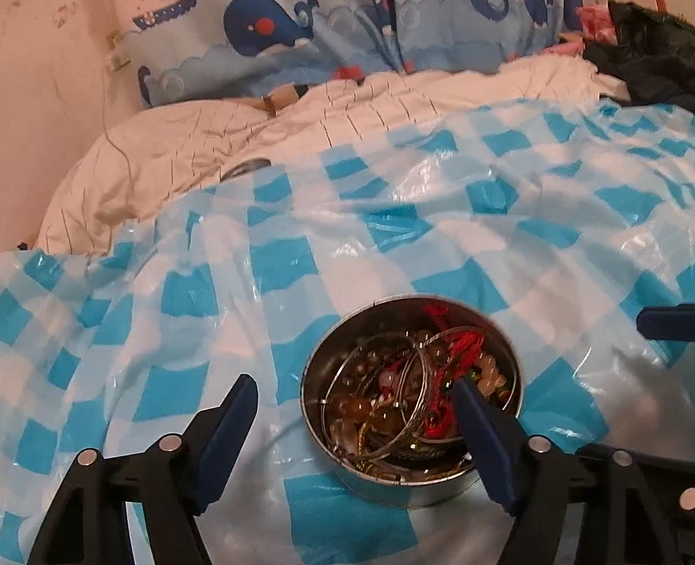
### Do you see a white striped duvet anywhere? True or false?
true

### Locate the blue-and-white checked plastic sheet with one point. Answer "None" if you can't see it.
[356, 230]

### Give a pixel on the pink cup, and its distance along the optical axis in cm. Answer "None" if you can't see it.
None

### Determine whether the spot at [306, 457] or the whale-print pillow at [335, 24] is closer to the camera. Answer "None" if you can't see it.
spot at [306, 457]

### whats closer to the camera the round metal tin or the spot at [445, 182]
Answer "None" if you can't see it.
round metal tin

